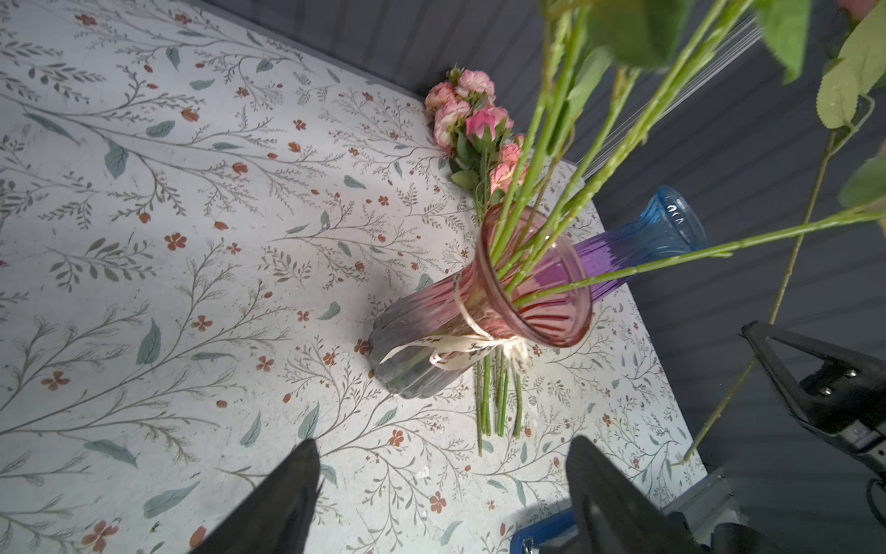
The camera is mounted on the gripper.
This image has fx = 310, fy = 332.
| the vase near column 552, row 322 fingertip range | 15 cm |
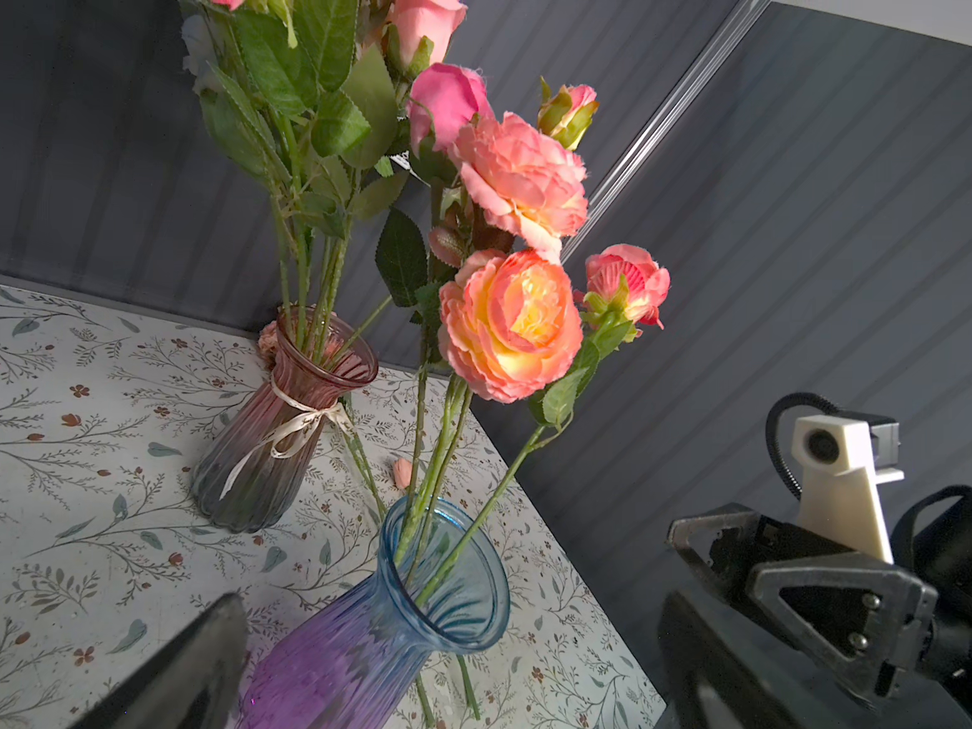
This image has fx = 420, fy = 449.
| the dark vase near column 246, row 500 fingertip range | 38 cm |
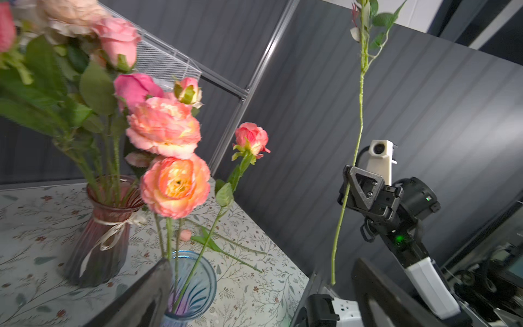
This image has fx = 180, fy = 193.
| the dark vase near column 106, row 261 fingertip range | 44 cm |
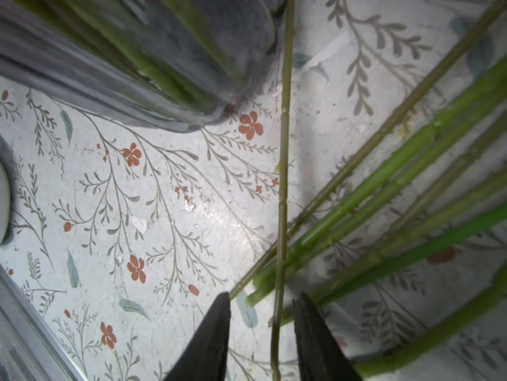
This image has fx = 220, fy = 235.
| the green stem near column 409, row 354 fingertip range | 7 cm |
